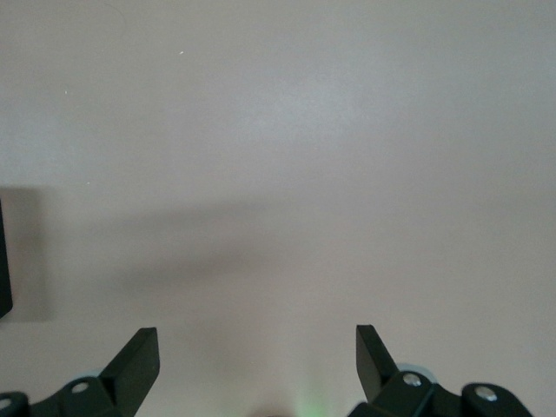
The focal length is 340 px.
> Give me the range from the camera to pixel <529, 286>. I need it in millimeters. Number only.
670
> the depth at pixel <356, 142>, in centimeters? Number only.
60.4
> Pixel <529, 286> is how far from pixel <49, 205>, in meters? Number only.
0.932
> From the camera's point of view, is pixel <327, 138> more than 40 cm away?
Yes.
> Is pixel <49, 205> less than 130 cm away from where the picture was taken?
Yes.
